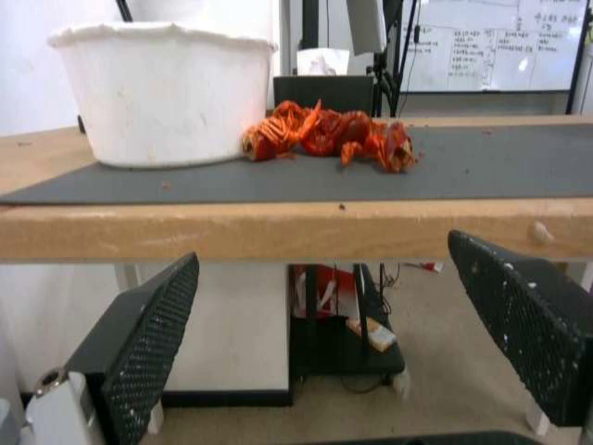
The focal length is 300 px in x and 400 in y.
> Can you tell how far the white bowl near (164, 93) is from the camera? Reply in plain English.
Maybe 10.0 inches.
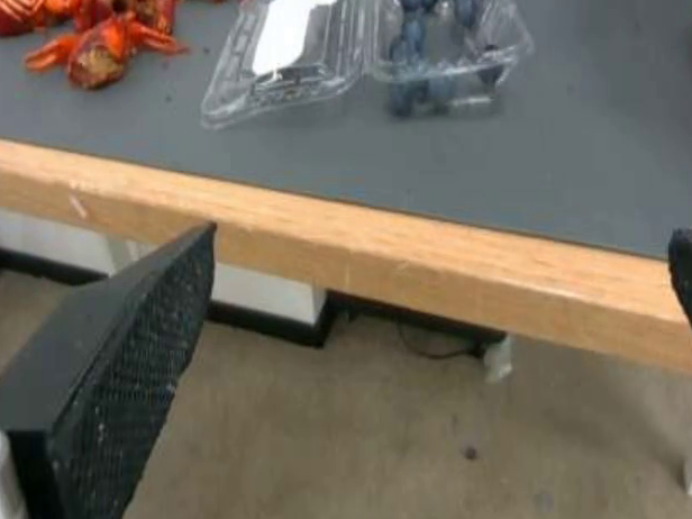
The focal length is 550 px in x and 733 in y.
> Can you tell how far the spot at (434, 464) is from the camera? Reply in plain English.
Maybe 43.2 inches.
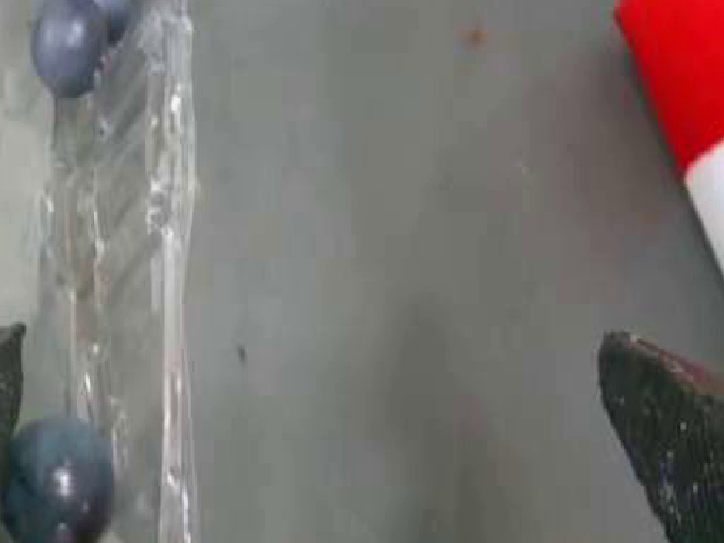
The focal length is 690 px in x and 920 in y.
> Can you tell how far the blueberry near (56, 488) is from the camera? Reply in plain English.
Maybe 4.7 inches.
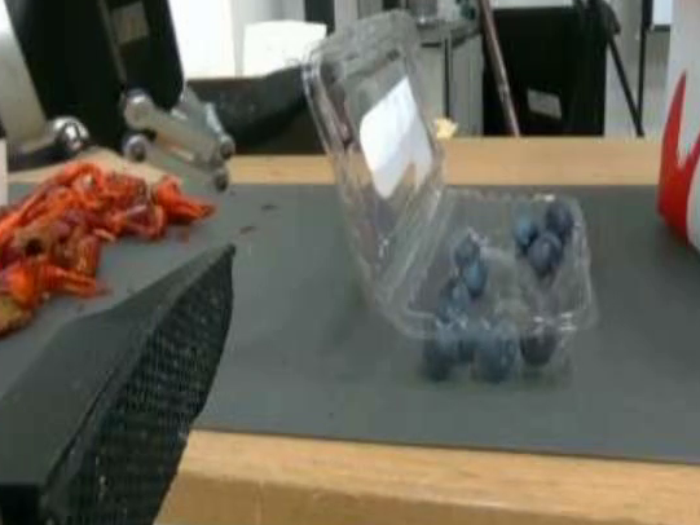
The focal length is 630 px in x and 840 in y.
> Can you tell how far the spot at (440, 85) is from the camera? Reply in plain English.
Maybe 73.6 inches.
